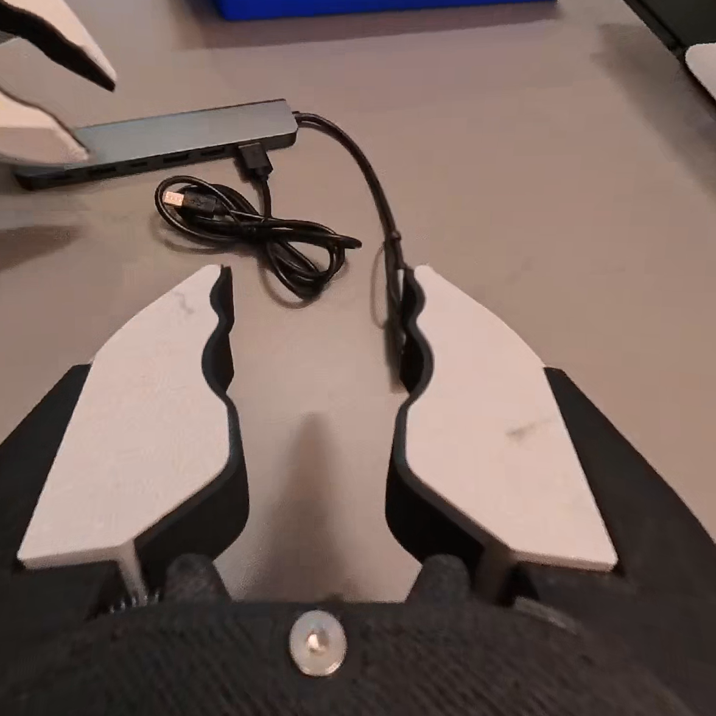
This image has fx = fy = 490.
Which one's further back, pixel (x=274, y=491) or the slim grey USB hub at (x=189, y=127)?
Comparing how far pixel (x=274, y=491) and the slim grey USB hub at (x=189, y=127) are from the camera, the farther is the slim grey USB hub at (x=189, y=127).
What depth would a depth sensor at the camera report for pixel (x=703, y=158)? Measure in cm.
Pixel (x=703, y=158) lies at roughly 32.9 cm from the camera.
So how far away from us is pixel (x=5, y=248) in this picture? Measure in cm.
Pixel (x=5, y=248) sits 19.6 cm from the camera.
